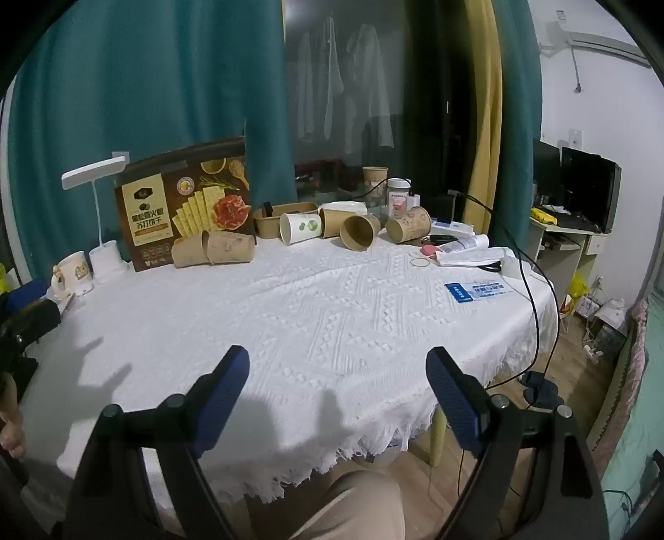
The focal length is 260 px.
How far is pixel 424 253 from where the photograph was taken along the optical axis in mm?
492

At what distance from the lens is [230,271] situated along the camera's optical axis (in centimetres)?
47.3

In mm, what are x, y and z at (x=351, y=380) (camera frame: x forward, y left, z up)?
(248, -16, -106)

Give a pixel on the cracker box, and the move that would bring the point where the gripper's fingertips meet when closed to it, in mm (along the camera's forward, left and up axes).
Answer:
[187, 204], offset (351, 332, 200)

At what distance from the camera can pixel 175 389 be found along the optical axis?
226mm

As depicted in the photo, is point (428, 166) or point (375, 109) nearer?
point (428, 166)

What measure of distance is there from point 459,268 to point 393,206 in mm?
302

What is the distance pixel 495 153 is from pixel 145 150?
1.191 meters

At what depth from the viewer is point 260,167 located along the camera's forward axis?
60.2cm

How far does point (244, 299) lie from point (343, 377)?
0.214 meters

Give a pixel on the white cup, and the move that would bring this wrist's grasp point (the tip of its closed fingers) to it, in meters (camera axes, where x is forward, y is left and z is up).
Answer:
(300, 227), offset (0.421, 0.080, 0.147)

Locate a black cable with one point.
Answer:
(527, 287)

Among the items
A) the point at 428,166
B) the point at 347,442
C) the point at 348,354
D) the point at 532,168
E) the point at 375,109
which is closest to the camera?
the point at 347,442

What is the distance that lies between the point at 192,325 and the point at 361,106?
1.359 metres

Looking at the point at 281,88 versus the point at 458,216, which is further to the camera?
the point at 458,216

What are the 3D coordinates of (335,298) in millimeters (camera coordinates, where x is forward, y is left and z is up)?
(379, 0, -31)

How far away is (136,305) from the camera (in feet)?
1.201

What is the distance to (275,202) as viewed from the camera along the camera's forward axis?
67.1cm

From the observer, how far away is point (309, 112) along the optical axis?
3.172ft

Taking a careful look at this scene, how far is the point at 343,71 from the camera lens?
3.275 ft
